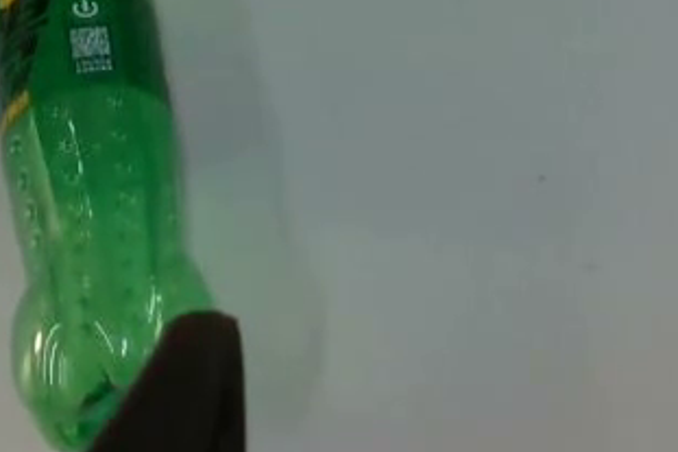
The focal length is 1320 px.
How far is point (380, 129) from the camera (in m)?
0.479
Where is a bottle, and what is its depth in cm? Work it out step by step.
Location: (73, 27)
Opposite edges: (2, 150), (174, 137)
Span in pixels = sqrt((174 - 2)^2 + (150 - 137)^2) = 172 px
Actual span ≈ 5.5 cm
Depth = focal length * actual span / span in pixels = 1320 * 5.5 / 172 = 42.2 cm
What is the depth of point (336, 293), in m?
0.439
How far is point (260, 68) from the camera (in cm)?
50.0
